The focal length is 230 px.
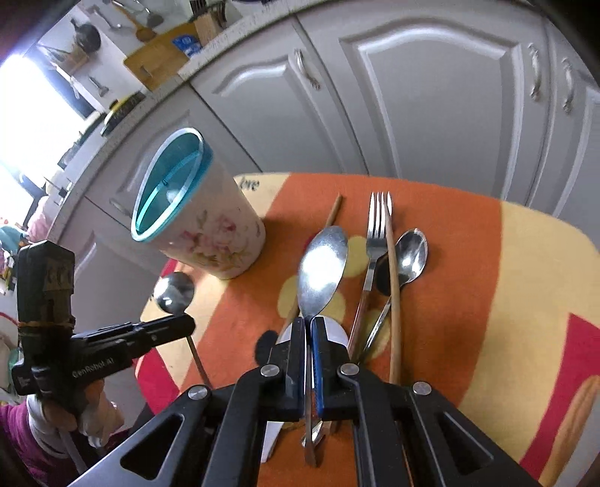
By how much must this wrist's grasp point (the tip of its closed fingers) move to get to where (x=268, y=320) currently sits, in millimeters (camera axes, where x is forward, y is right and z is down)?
(82, -32, 14)

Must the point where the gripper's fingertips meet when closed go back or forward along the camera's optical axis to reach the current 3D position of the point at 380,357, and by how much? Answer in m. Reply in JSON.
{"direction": "forward", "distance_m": 0.024}

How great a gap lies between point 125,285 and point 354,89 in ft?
2.64

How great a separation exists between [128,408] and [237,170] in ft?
3.35

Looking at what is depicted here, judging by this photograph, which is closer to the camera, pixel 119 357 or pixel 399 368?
pixel 119 357

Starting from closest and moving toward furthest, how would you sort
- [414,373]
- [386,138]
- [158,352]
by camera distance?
[414,373] < [158,352] < [386,138]

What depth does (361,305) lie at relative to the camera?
0.561ft

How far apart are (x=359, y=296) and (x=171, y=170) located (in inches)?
9.73

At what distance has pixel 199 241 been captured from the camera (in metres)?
0.19

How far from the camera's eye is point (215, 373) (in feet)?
0.69

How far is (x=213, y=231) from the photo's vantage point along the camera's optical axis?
196mm

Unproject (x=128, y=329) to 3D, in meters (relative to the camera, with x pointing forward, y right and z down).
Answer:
(0.164, -0.161, 0.058)

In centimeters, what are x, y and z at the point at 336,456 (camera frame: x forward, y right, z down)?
(12.8, 2.6, 14.2)

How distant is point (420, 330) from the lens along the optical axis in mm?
148

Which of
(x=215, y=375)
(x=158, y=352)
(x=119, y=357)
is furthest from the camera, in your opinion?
(x=158, y=352)

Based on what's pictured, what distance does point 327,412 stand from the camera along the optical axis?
0.213 ft

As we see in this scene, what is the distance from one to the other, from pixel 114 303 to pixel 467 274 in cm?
82.2

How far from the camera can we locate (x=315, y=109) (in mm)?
465

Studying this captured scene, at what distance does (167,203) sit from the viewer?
23.2 centimetres

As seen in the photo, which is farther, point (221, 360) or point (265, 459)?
point (221, 360)

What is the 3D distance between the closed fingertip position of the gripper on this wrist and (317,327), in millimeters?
21

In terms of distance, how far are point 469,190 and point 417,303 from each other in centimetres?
46.7

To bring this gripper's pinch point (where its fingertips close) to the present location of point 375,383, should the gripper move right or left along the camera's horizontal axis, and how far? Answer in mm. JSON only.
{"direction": "right", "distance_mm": 25}

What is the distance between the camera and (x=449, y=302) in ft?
0.48

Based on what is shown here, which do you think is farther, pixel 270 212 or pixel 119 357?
pixel 270 212

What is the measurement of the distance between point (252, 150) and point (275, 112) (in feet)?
0.81

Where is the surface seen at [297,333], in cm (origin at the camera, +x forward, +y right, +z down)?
(10.5, -0.2, 3.1)
